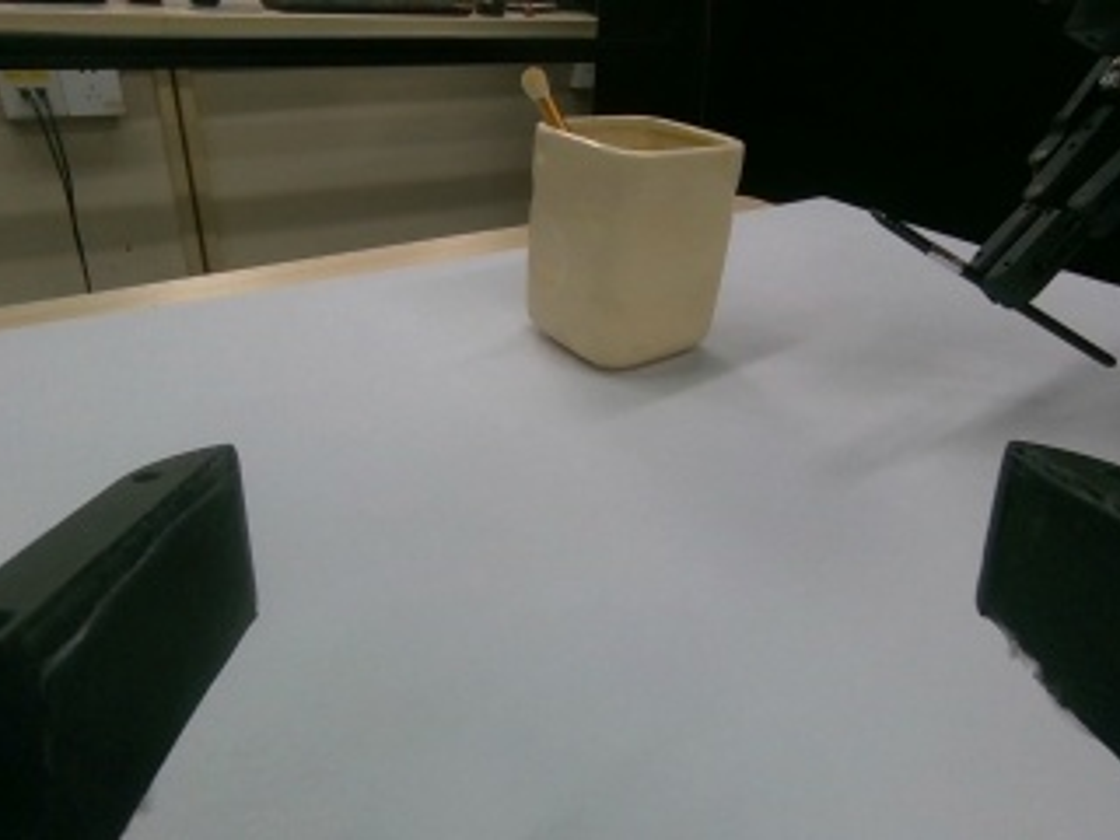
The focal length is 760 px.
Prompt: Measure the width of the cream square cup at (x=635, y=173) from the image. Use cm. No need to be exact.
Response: Something like 10 cm.

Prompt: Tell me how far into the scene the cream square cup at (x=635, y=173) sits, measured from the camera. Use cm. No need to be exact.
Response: The camera is 33 cm from the cream square cup at (x=635, y=173).

